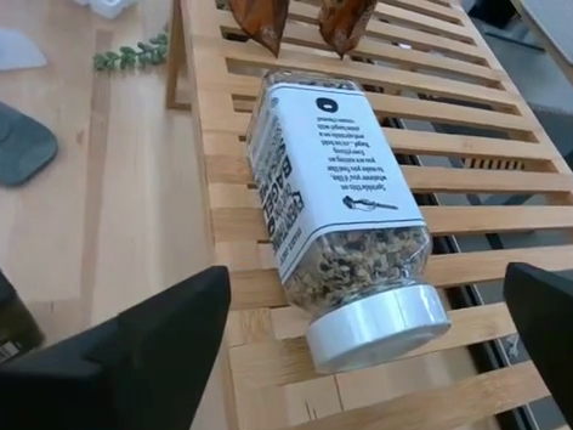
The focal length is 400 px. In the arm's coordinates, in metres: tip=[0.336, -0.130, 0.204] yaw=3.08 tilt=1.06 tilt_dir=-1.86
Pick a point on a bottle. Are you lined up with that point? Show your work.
Bottle: at (338, 241)
Spot straight below the gripper: (358, 295)
Error right in the picture ≈ -0.007 m
Error up in the picture ≈ 0.016 m
Picture right, in the arm's axes = (cos(yaw), sin(yaw)) = (cos(3.08), sin(3.08)) = (-0.998, 0.062)
Picture up, in the arm's axes = (-sin(yaw), cos(yaw)) = (-0.062, -0.998)
Move = error right * picture right + error up * picture up = -0.007 * (-0.998, 0.062) + 0.016 * (-0.062, -0.998) = (0.006, -0.016) m
Target = tip + move = (0.336, -0.130) + (0.006, -0.016) = (0.342, -0.146) m
Length of the move = sqrt(0.006^2 + (-0.016)^2) = 0.017 m
Lined up (within 0.02 m)? 0.017 < 0.02, so yes
